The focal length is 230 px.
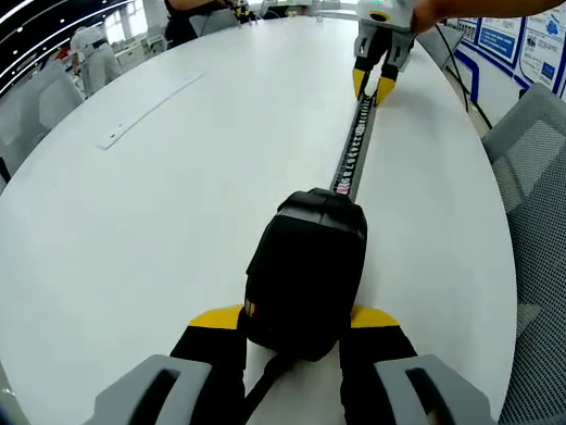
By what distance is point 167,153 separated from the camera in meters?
0.266

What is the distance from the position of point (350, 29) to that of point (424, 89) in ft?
2.729

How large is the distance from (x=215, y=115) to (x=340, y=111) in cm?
18.3

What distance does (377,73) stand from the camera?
0.404 metres

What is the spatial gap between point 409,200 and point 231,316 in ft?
0.597

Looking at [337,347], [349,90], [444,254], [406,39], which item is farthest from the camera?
[349,90]

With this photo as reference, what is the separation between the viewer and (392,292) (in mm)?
145

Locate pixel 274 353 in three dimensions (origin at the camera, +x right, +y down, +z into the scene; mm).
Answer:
(-7, 91, 128)

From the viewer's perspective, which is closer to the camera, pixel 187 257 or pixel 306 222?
pixel 306 222

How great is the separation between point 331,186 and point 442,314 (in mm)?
145

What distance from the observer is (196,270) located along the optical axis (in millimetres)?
169

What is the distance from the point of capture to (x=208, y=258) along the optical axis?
0.174 m

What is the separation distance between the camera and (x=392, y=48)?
0.243 m

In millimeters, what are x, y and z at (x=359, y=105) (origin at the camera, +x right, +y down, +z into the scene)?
(103, -148, 282)

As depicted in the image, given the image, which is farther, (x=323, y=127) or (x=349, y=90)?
(x=349, y=90)

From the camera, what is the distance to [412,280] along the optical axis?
0.148 m

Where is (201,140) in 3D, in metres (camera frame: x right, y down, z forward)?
(-0.106, -0.091, 0.274)

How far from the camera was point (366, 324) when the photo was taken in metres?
0.085

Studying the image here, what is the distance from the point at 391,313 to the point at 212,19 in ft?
5.369

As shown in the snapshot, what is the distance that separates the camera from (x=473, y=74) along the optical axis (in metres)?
1.798

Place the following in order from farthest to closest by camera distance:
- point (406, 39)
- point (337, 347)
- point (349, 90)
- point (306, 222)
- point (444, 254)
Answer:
point (349, 90) > point (406, 39) > point (444, 254) > point (337, 347) > point (306, 222)

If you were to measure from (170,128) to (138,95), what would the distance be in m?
0.297

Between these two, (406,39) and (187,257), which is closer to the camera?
(187,257)
